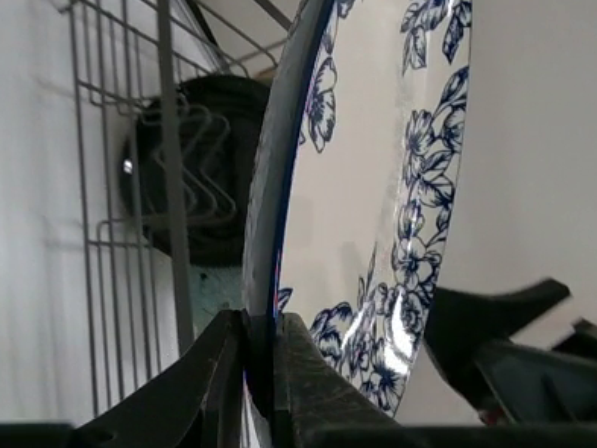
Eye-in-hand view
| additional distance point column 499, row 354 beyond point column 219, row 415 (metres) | 0.197 |
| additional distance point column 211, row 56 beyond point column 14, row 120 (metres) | 0.268 |
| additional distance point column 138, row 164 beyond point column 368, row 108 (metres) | 0.260 |
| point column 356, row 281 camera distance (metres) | 0.214 |
